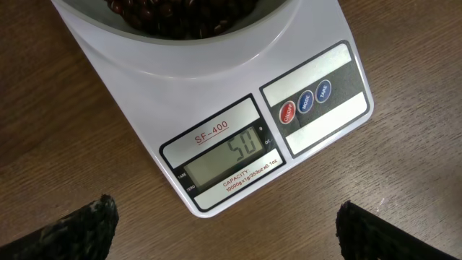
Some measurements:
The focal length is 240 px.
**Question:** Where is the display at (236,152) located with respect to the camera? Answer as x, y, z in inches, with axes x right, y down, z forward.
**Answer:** 0.1, 0.6, 6.1

